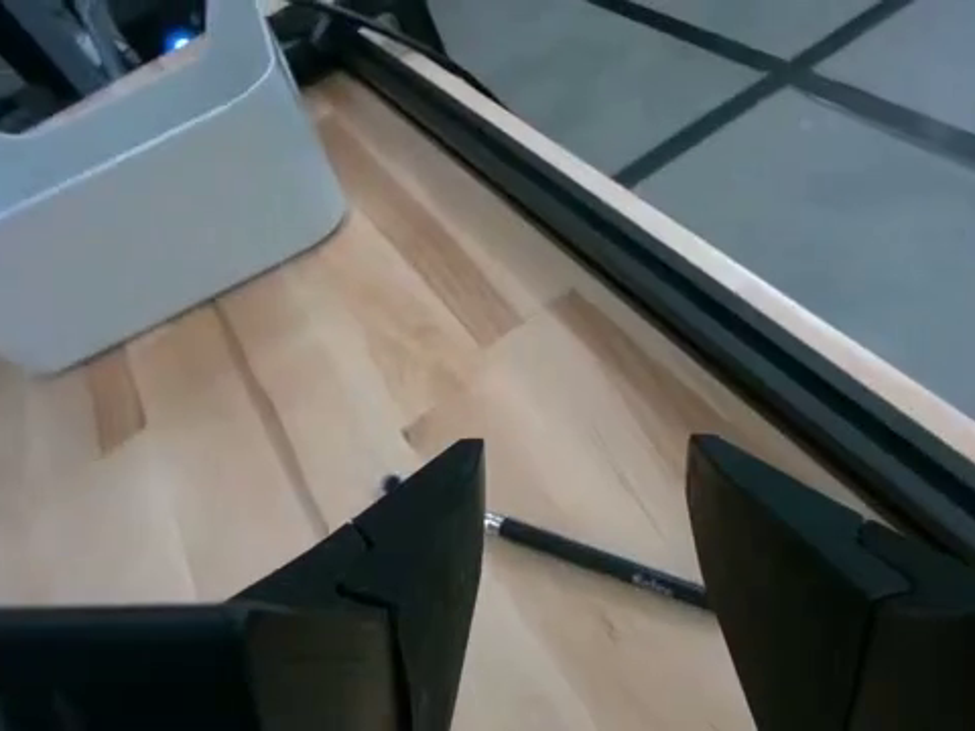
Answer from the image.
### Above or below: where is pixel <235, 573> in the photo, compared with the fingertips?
In the photo, pixel <235, 573> is below the fingertips.

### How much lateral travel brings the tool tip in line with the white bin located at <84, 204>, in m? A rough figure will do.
Close to 0.20 m left.

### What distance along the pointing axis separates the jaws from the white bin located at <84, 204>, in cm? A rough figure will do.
Looks like 17 cm.

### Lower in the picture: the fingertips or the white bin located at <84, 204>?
In the picture, the fingertips appear lower than the white bin located at <84, 204>.

